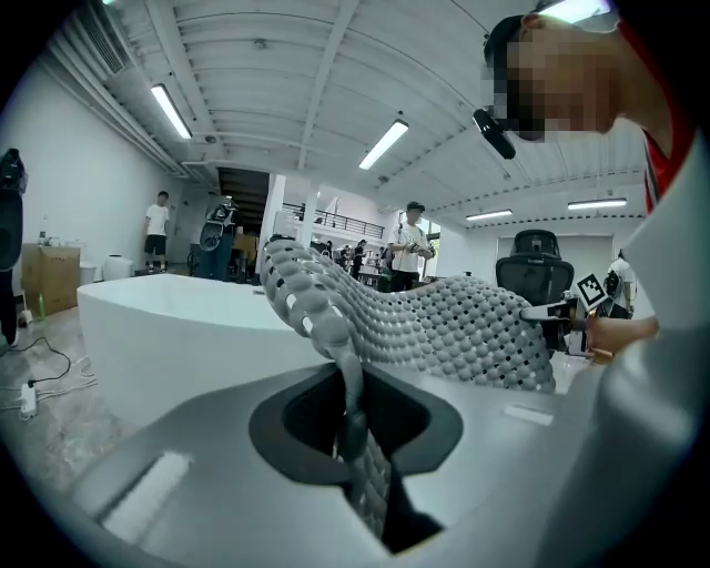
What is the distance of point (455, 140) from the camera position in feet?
8.708

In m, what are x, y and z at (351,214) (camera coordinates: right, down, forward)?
(-0.034, -2.055, 4.888)

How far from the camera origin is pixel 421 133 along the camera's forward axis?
9.121 feet

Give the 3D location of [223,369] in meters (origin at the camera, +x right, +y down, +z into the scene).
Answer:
(-0.367, 0.252, 0.377)

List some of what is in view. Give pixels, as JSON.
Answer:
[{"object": "mat", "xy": [444, 323]}]

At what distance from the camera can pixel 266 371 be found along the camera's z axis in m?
0.419

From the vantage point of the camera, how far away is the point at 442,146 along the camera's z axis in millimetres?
3026

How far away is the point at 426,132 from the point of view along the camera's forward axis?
269.7 centimetres

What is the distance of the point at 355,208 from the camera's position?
16.056ft

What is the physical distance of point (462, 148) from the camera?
2838 mm

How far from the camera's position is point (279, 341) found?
492 millimetres

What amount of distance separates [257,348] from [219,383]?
0.518ft
